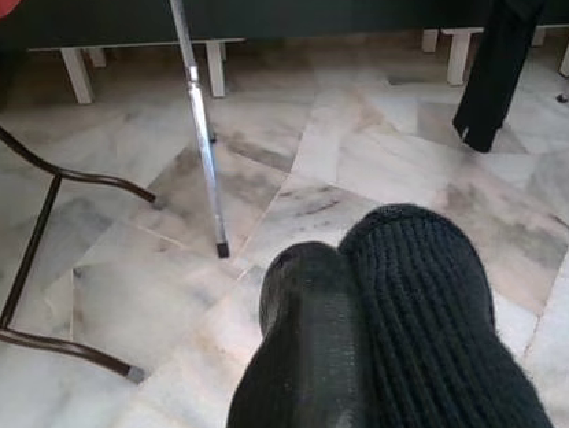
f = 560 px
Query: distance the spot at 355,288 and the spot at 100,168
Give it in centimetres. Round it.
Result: 138 cm
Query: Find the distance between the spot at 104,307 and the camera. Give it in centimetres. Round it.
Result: 105 cm
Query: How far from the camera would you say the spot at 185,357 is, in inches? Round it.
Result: 38 in
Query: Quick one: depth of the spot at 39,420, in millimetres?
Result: 885 mm
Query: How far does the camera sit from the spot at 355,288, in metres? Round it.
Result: 0.08 m
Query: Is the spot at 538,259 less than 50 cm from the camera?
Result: no
